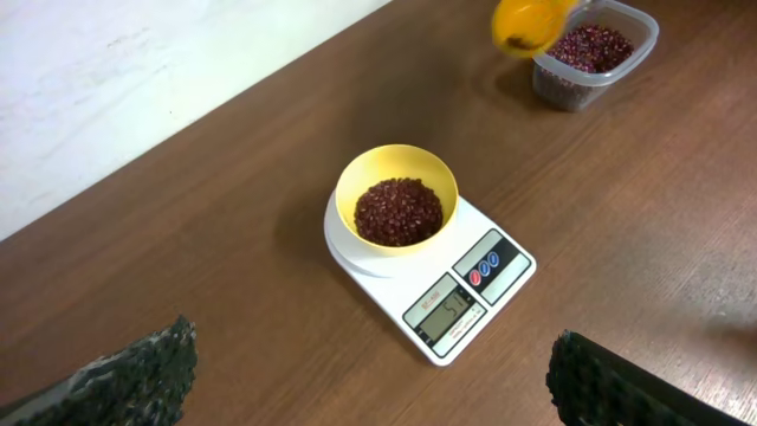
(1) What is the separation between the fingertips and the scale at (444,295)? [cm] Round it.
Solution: My estimate: 30cm.
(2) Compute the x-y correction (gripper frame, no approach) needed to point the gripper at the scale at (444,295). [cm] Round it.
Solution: The sideways and vertical offset from the gripper's axis to the scale at (444,295) is 7cm right and 17cm down.
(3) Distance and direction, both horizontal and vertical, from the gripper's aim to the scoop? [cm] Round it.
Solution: 15cm right and 7cm up in the end effector's frame.
